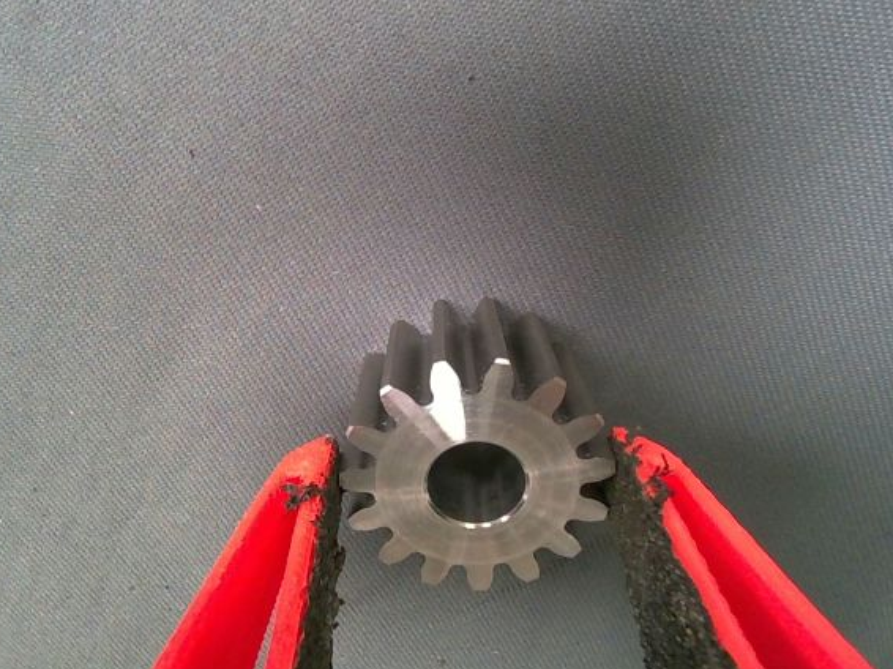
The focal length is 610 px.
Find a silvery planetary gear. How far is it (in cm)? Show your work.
Position in the image: (475, 429)
Opposite edges: (350, 426), (612, 462)
Apparent size = sqrt((612 - 350)^2 + (462 - 426)^2) = 264 px
True size: about 3.7 cm
Depth = focal length * true size / apparent size = 610 * 3.7 / 264 = 8.5 cm
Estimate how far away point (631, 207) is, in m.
0.10
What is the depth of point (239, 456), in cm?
11.9
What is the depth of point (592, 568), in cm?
12.8
